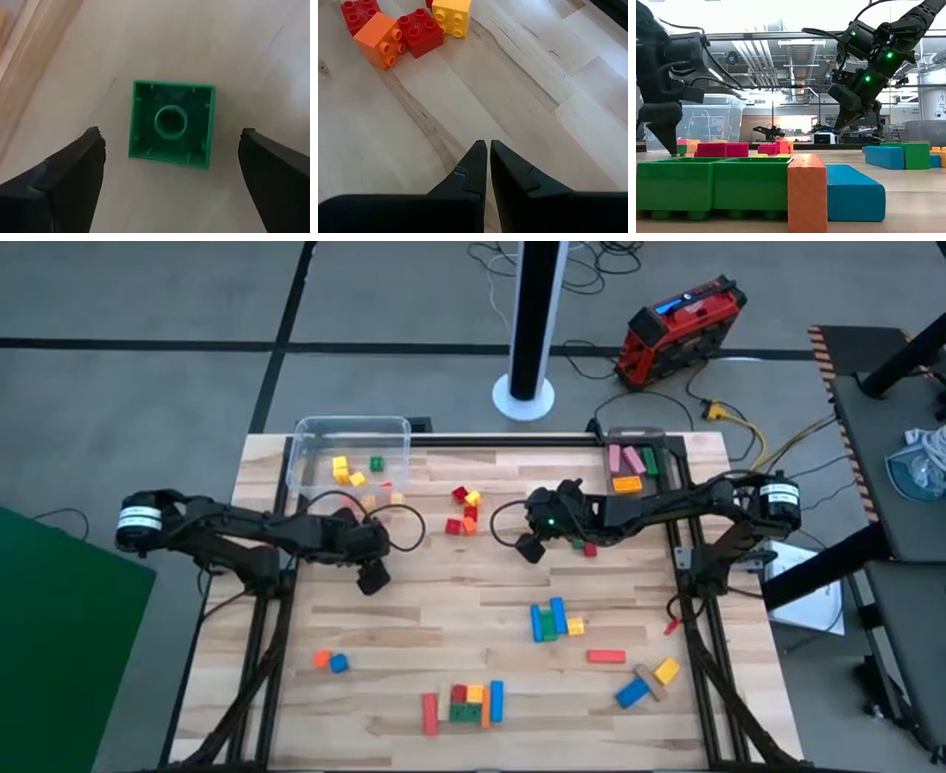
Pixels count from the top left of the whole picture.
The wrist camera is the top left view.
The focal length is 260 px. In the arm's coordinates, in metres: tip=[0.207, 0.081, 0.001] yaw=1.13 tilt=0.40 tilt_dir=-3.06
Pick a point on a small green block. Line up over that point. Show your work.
Small green block: pixel (172, 123)
Spot straight below the gripper: (175, 136)
Gap right in the picture ≈ -0.001 m
Gap up in the picture ≈ 0.005 m
Picture right, in the arm's axes = (cos(yaw), sin(yaw)) = (cos(1.13), sin(1.13)) = (0.427, 0.904)
Picture up, in the arm's axes = (-sin(yaw), cos(yaw)) = (-0.904, 0.427)
Move = gap right × picture right + gap up × picture up = -0.001 × (0.427, 0.904) + 0.005 × (-0.904, 0.427) = (-0.005, 0.001) m
New position = tip + move = (0.207, 0.081) + (-0.005, 0.001) = (0.202, 0.082) m
Length of the move = √((-0.005)² + 0.001²) = 0.005 m
Lined up already (within 0.02 m)? 0.005 < 0.02, so yes
